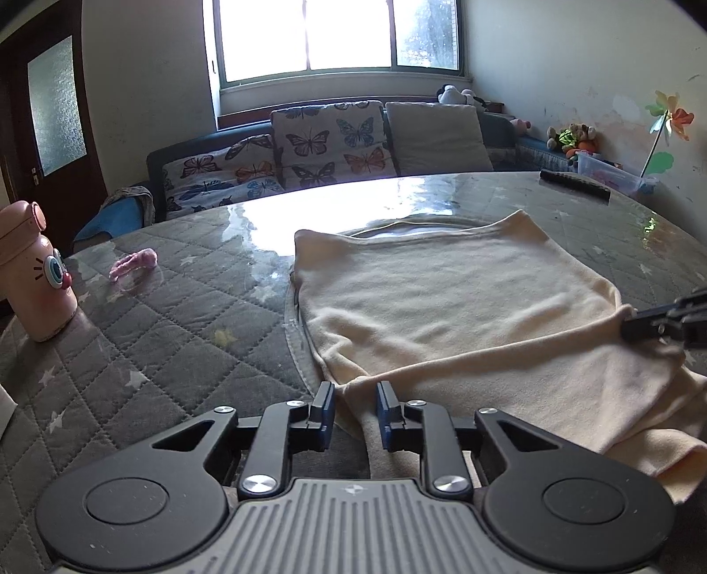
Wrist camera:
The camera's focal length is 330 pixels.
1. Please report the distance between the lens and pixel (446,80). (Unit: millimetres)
roughly 2235 mm
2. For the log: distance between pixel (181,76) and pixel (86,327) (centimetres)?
roughly 181 cm
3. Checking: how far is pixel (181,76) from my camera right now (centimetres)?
roughly 129 cm
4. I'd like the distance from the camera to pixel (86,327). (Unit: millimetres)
roughly 255 mm
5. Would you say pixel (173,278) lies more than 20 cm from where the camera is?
yes
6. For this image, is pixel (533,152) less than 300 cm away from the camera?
yes
